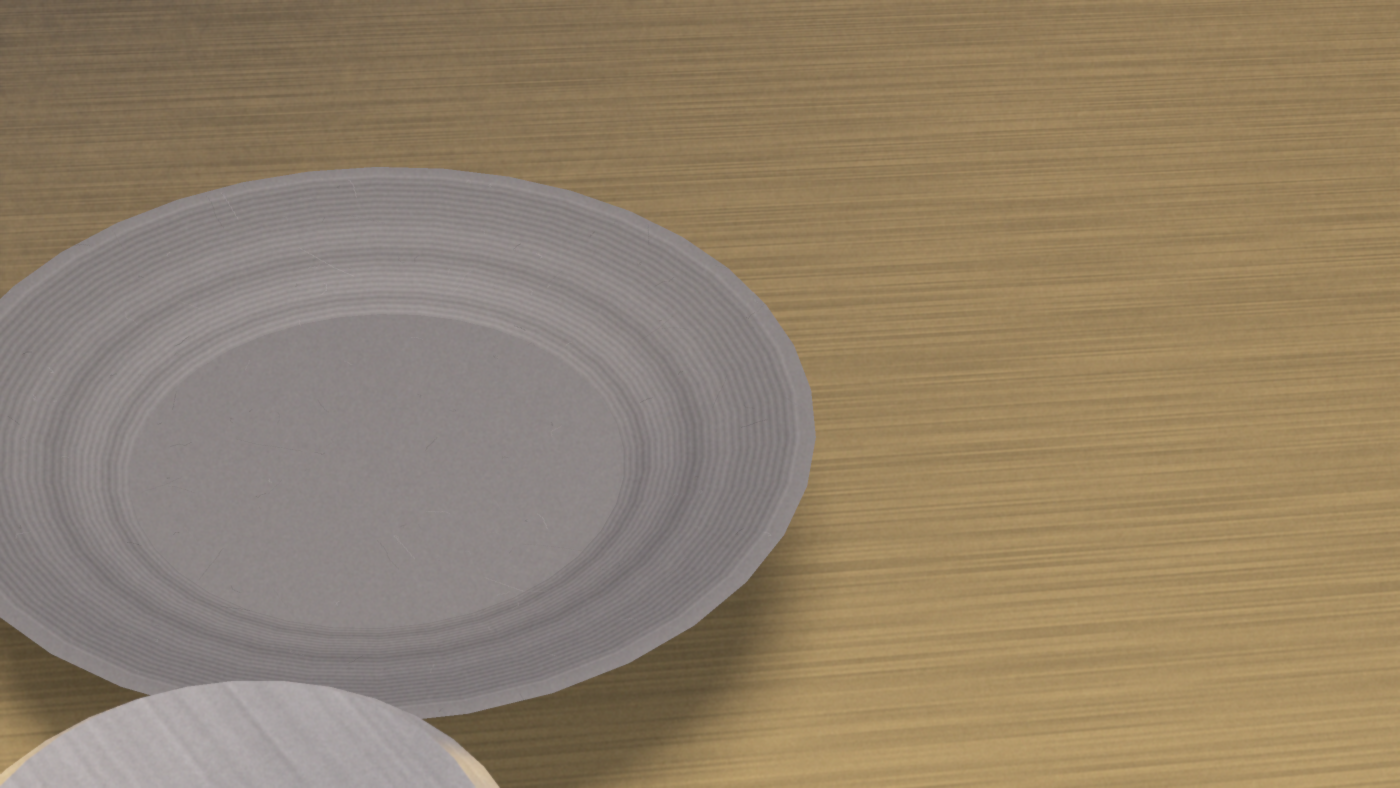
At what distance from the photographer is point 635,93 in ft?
2.021

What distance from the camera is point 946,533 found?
48.2cm

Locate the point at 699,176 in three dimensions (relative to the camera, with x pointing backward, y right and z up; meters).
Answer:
(-0.585, 0.000, 0.055)

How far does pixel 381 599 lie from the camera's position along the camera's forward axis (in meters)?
0.453

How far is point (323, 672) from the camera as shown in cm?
42.4

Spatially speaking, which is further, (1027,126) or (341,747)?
(1027,126)

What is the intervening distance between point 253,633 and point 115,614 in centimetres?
2.6

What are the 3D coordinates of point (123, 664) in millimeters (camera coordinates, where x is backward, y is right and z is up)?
(-417, -104, -49)

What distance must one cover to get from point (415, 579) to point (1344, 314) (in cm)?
23.6

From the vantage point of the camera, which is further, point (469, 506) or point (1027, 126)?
point (1027, 126)

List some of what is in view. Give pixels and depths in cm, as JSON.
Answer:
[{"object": "plate", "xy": [387, 439], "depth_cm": 49.1}]

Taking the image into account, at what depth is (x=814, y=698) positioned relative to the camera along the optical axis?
0.442 metres

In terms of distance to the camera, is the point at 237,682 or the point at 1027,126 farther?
the point at 1027,126

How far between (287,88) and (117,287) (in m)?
0.115

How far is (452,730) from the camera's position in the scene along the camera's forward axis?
16.99 inches

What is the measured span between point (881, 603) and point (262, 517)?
0.414 feet

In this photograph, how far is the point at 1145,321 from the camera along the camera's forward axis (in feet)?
1.787

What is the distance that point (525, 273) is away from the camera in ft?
1.741
